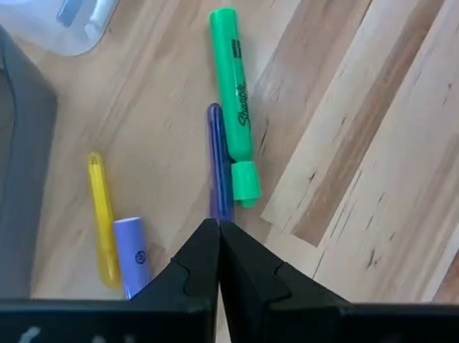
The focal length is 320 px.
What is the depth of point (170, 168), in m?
0.21
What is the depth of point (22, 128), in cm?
19.8
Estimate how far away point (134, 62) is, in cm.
21.3
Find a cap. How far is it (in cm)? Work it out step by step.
Location: (127, 227)
Edges: (118, 260), (146, 255)
Apparent size = √((146 − 118)² + (260 − 255)²) = 28 px
Real size ≈ 1.8 cm
Depth = focal length × real size / apparent size = 320 × 1.8 / 28 = 20.6 cm
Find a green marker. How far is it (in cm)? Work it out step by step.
Location: (225, 33)
Edges: (222, 109), (248, 106)
Apparent size = √((248 − 222)² + (109 − 106)²) = 26 px
Real size ≈ 1.6 cm
Depth = focal length × real size / apparent size = 320 × 1.6 / 26 = 19.7 cm
